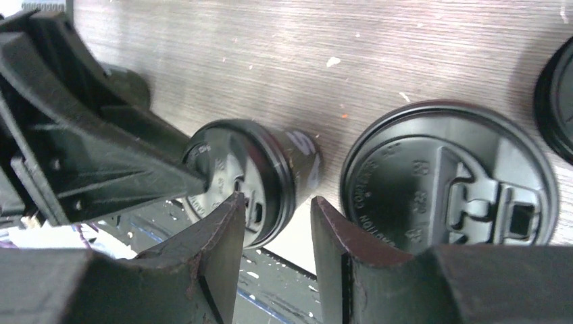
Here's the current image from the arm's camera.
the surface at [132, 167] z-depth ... 7 in
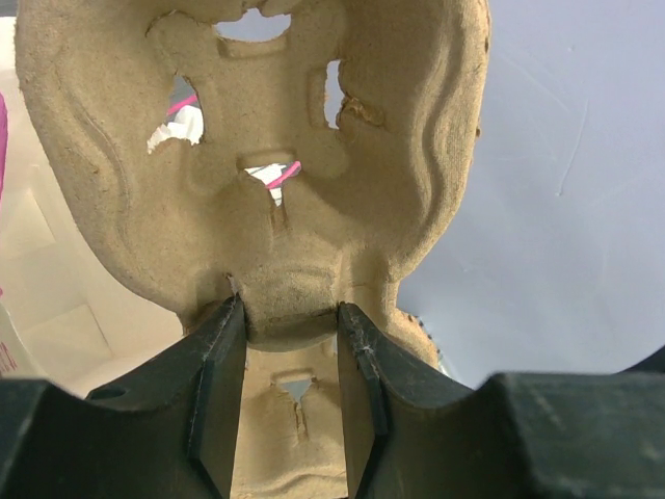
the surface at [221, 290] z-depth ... 5 in
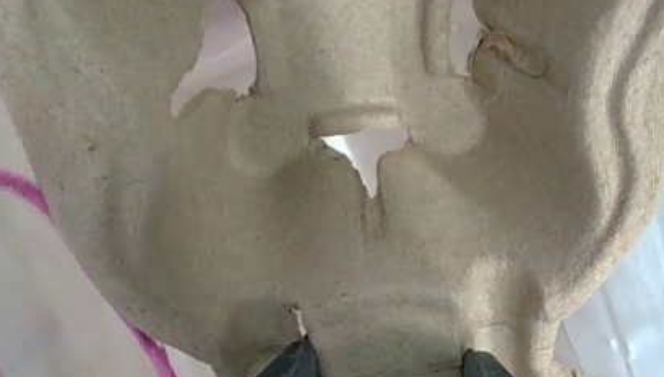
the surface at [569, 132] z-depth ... 5 in
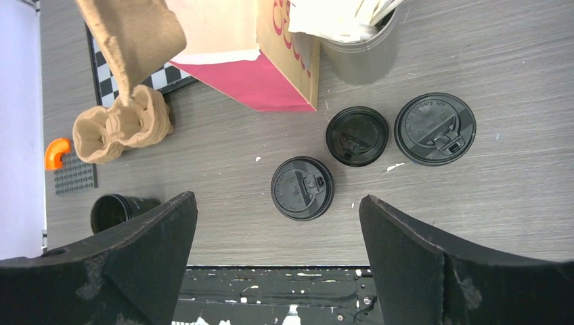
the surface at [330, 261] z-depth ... 19 in
